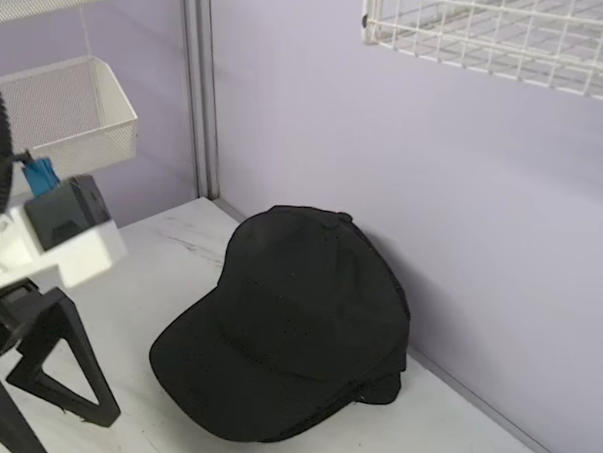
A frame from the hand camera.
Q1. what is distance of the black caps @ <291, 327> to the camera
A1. Around 17.8 in

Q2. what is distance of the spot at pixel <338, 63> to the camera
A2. Around 23.1 in

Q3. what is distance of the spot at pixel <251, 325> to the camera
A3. Around 18.5 in

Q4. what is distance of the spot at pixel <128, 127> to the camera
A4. Around 23.2 in

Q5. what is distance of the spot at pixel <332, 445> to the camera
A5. Around 18.1 in

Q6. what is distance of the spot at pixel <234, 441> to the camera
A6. Around 16.8 in

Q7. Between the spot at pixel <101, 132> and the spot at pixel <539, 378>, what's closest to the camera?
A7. The spot at pixel <539, 378>

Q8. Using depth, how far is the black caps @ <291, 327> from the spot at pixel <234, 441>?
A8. Around 4.1 in

